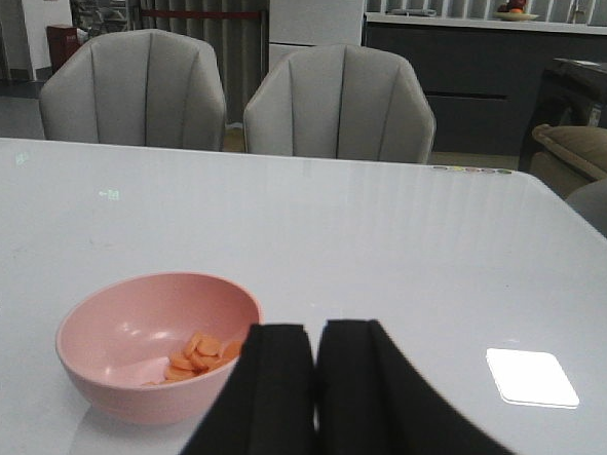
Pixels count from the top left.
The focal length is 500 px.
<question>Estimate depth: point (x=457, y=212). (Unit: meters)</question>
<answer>0.713 m</answer>
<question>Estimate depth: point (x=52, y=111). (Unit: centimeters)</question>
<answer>129.7 cm</answer>
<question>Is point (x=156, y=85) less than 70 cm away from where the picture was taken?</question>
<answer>No</answer>
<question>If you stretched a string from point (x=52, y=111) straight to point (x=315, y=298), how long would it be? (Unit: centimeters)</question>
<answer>109.8 cm</answer>
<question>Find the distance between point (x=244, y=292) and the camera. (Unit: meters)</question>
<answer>0.384 m</answer>
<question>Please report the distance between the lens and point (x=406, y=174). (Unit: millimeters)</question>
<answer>861 mm</answer>
